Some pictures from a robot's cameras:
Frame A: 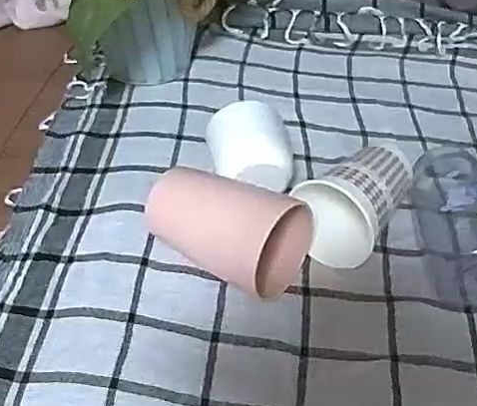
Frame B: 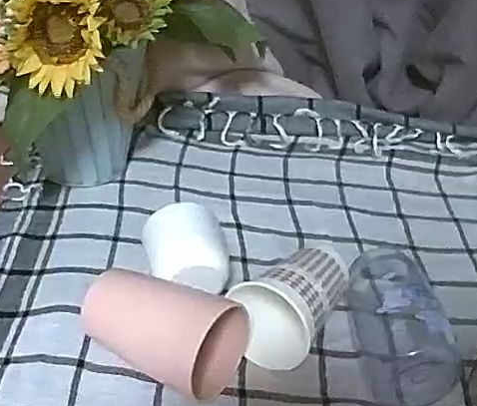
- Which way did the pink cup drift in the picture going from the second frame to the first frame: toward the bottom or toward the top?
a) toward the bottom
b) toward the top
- b) toward the top
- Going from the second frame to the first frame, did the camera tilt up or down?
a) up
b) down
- b) down
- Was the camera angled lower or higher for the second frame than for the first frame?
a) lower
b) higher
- b) higher
